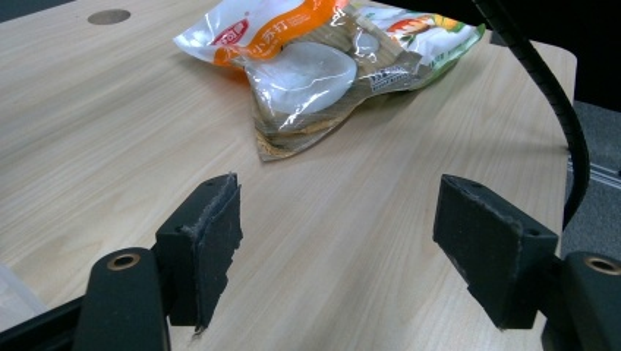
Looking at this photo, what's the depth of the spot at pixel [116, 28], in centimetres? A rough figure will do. Estimated at 38 cm.
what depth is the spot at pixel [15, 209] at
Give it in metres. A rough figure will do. 0.20 m from the camera.
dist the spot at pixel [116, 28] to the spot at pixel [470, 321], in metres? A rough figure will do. About 0.46 m apart.
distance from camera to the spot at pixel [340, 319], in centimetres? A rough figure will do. Somewhere near 16 cm.
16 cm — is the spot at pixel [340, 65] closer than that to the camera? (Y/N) N.
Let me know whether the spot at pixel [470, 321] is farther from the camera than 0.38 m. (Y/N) N.
